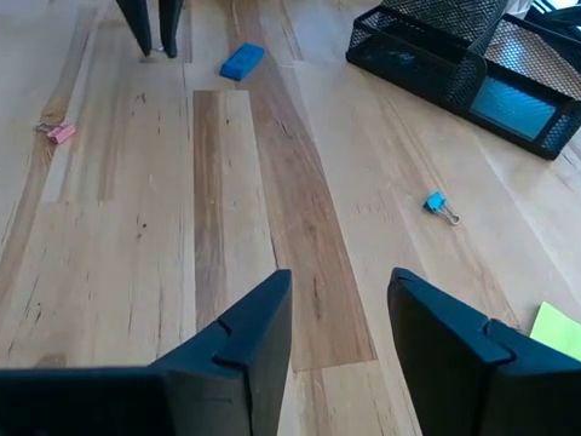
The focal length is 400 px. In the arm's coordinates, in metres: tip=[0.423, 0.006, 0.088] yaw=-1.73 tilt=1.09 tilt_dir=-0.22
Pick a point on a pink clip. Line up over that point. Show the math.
Pink clip: pixel (57, 133)
Where the gripper would land: (307, 397)
Gap right in the picture ≈ -0.171 m
Gap up in the picture ≈ 0.159 m
Picture right, in the arm's axes = (cos(yaw), sin(yaw)) = (cos(-1.73), sin(-1.73)) = (-0.159, -0.987)
Picture up, in the arm's axes = (-sin(yaw), cos(yaw)) = (0.987, -0.159)
Move = gap right · picture right + gap up · picture up = -0.171 · (-0.159, -0.987) + 0.159 · (0.987, -0.159) = (0.184, 0.143) m
Target = tip + move = (0.423, 0.006) + (0.184, 0.143) = (0.607, 0.149) m
Length of the move = √(0.184² + 0.143²) = 0.233 m
Lined up already (within 0.02 m)? 0.233 ≥ 0.02, so no
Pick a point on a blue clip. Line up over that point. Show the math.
Blue clip: pixel (436, 207)
Where the gripper would land: (307, 397)
Gap right in the picture ≈ 0.085 m
Gap up in the picture ≈ 0.122 m
Picture right, in the arm's axes = (cos(yaw), sin(yaw)) = (cos(-1.73), sin(-1.73)) = (-0.159, -0.987)
Picture up, in the arm's axes = (-sin(yaw), cos(yaw)) = (0.987, -0.159)
Move = gap right · picture right + gap up · picture up = 0.085 · (-0.159, -0.987) + 0.122 · (0.987, -0.159) = (0.107, -0.103) m
Target = tip + move = (0.423, 0.006) + (0.107, -0.103) = (0.530, -0.097) m
Length of the move = √(0.107² + (-0.103)²) = 0.149 m
Lined up already (within 0.02 m)? 0.149 ≥ 0.02, so no
